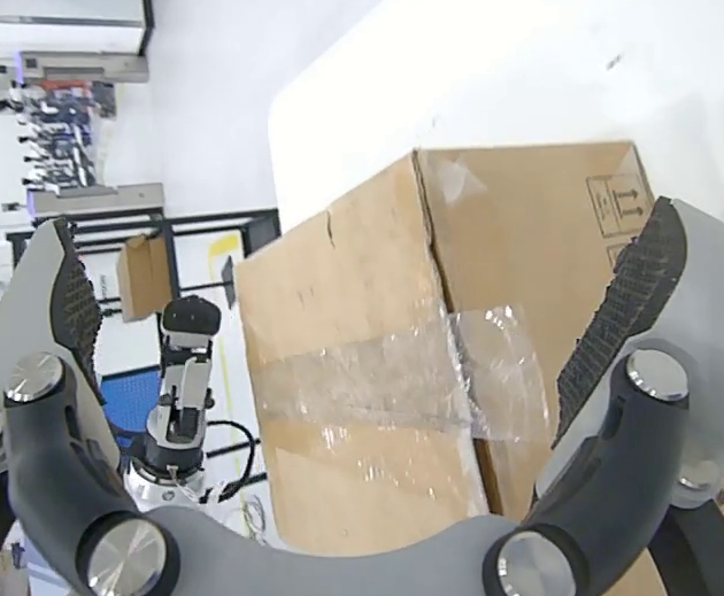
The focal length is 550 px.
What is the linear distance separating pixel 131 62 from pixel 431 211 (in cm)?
529.5

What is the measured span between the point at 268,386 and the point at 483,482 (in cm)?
26.8

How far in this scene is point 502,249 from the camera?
252mm

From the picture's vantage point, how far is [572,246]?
273 mm

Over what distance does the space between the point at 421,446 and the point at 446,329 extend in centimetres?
7.1

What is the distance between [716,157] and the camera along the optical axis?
0.901 ft

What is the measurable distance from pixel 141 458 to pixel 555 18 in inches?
20.33

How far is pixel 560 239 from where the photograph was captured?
270 millimetres

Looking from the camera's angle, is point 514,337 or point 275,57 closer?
point 514,337

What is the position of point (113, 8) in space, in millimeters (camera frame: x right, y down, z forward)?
(-2118, -2361, 4137)

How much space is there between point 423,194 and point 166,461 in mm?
409

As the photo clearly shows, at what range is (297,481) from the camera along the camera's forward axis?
1.495ft

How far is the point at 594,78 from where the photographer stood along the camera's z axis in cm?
32.3

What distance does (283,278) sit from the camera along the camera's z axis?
40.2 cm

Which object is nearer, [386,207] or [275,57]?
[386,207]

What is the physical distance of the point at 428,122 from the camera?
476mm

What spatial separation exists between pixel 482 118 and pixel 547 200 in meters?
0.173

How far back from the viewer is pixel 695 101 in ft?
0.902

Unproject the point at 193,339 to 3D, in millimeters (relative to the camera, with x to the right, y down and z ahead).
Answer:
(-174, 42, 562)

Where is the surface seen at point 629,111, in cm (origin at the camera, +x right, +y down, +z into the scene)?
(15.5, -10.7, 30.9)
